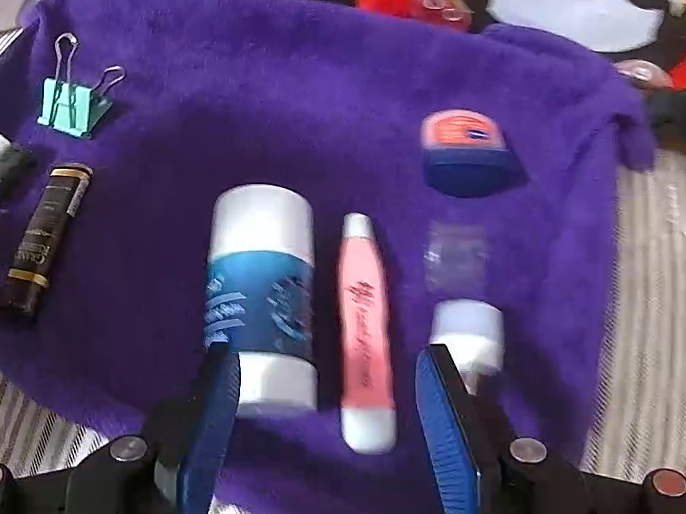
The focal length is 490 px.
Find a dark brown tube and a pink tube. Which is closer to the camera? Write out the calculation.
Dark brown tube: pixel (41, 242), depth ≈ 19.3 cm
Pink tube: pixel (365, 327), depth ≈ 16.6 cm
Depths: 16.6 < 19.3
Answer: pink tube
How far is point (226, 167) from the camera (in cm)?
21.9
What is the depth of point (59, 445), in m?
0.162
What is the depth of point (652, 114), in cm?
20.7
